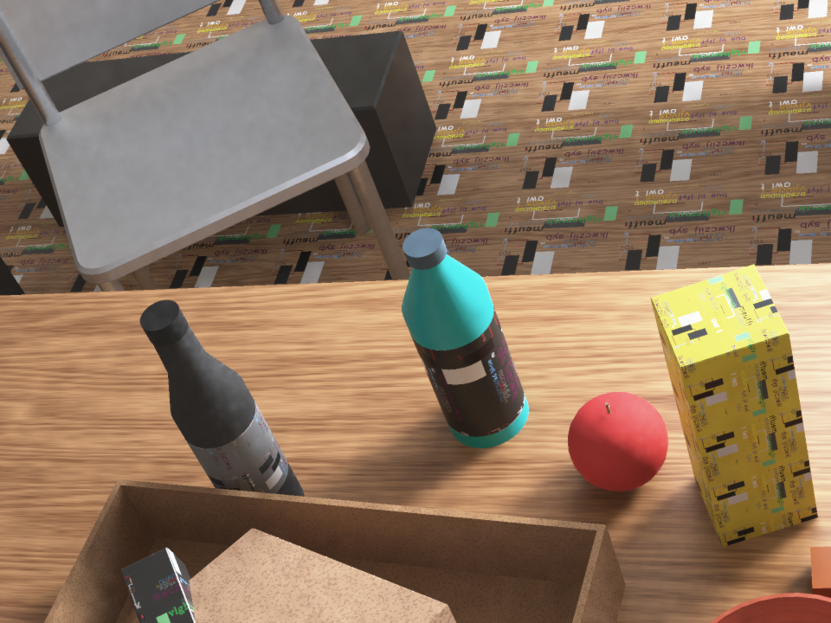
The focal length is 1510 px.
Input: What's the distance to the bottle at x=461, y=344 from the camera position in inches? Leave out the unit.
Output: 44
Input: Where along the depth axis is pixel x=724, y=131, counting from the camera in inches? Leave out the unit.
Output: 102
Input: Compare the depth of pixel x=67, y=395 and pixel x=202, y=515. Which is farther?
Output: pixel x=67, y=395
Input: How far from the box at x=737, y=403 is pixel x=202, y=515 in inches? Leave out the unit.
Output: 17
